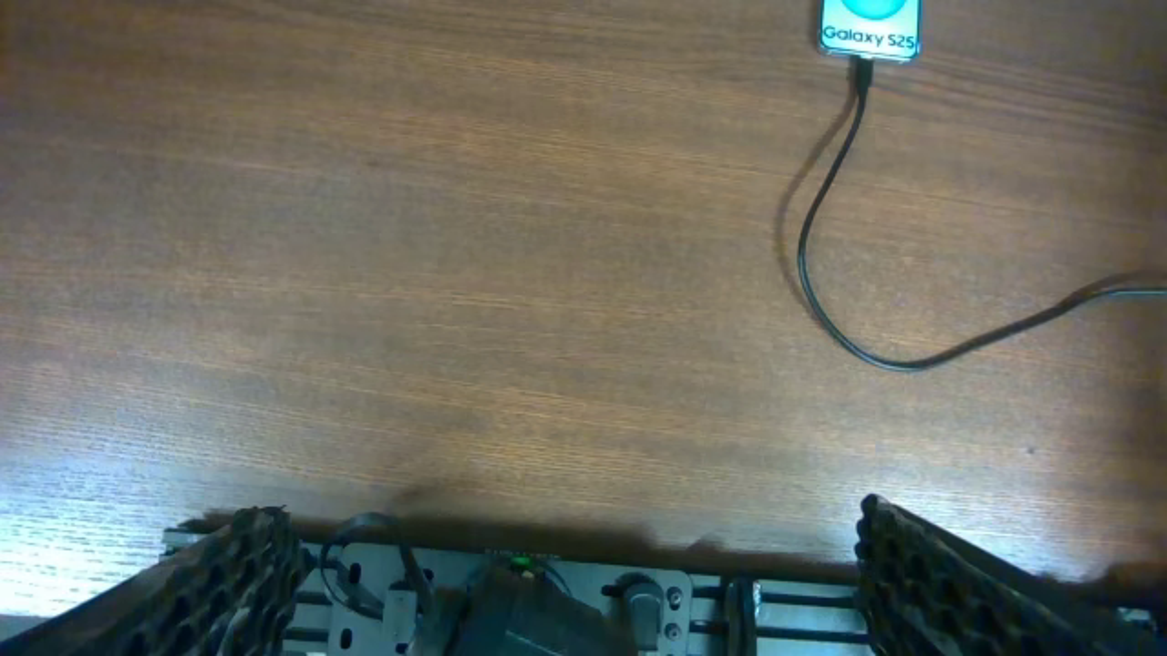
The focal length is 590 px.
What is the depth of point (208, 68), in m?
0.372
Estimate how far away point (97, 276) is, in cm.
35.6
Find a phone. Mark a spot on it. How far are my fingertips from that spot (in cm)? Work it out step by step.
Where the fingertips would meet: at (579, 538), depth ~ 9.5 cm
Phone: at (868, 28), depth ~ 40.1 cm
Forward = object depth - fingertip depth = 40.1 - 9.5 = 30.6 cm
Right of the fingertips ~ 19.5 cm
Down from the fingertips ~ -24.0 cm
Total distance = sqrt(forward**2 + right**2 + down**2) = sqrt(30.6**2 + 19.5**2 + (-24.0)**2) = 43.5 cm
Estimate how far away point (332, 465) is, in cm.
35.6
